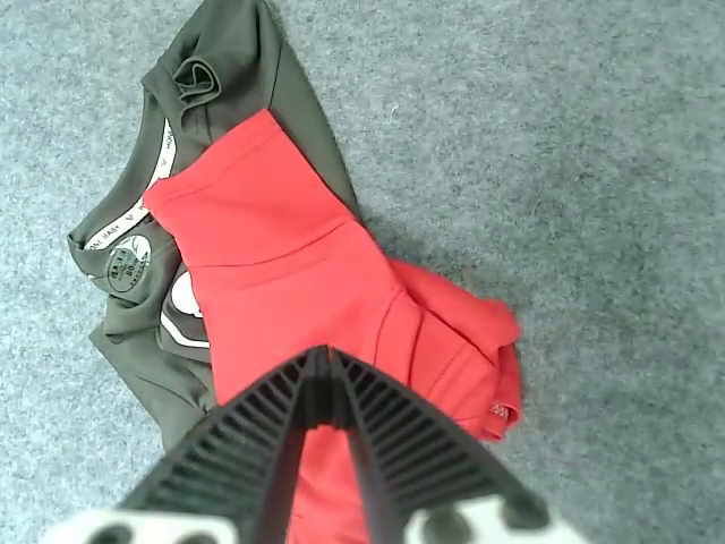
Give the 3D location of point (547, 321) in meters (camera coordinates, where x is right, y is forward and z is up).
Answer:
(0.105, 0.288, -0.027)

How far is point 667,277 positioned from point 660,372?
5.2 cm

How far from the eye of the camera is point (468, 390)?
0.824 feet

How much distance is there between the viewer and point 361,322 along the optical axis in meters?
0.247

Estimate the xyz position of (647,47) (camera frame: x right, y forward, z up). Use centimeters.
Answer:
(16.7, 29.8, 13.1)

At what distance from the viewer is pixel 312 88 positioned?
323 millimetres

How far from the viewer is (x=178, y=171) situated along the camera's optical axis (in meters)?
0.325

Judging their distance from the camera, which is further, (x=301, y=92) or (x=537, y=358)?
(x=301, y=92)

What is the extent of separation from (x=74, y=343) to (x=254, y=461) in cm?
28.6

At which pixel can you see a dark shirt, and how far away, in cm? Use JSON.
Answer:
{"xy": [228, 79], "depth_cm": 30.3}

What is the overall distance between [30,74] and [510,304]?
35.5cm

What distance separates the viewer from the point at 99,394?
1.044ft

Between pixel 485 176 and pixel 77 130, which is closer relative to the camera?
pixel 485 176

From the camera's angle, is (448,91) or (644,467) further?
(448,91)

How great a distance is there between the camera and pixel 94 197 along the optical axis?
335 mm

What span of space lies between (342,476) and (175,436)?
0.107 metres

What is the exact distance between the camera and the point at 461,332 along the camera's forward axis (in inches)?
9.78

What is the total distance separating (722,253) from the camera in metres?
0.280
